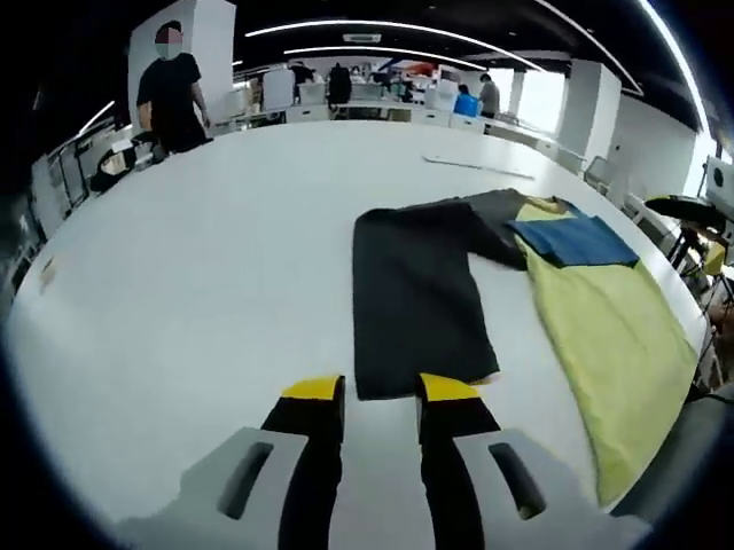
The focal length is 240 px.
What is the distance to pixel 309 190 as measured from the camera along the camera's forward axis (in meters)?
0.312

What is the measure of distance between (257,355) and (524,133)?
3195mm

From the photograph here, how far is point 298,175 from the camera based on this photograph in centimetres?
35.8

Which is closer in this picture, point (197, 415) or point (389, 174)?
point (197, 415)

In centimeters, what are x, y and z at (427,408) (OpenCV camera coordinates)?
(1.8, 5.0, 7.8)

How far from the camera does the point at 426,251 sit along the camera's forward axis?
0.725 ft

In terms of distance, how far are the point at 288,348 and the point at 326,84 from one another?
2395 mm

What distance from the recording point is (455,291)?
18.8 centimetres

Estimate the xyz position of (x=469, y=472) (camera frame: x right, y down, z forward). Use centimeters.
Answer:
(2.4, 5.2, 4.4)

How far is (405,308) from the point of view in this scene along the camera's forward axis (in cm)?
17.3

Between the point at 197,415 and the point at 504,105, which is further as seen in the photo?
the point at 504,105

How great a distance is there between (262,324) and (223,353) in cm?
3.6

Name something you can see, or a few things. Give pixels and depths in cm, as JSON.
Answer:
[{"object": "broad white worktop", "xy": [207, 265], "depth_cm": 19.3}, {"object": "white table", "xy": [195, 287], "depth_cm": 17.2}, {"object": "dark grey garment", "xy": [418, 299], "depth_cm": 18.0}]

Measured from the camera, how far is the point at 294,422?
0.070 m

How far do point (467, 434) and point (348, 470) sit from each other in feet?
0.238

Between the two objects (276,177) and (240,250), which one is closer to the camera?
(240,250)

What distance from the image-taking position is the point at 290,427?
0.216ft

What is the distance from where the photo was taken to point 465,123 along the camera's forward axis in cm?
202.1
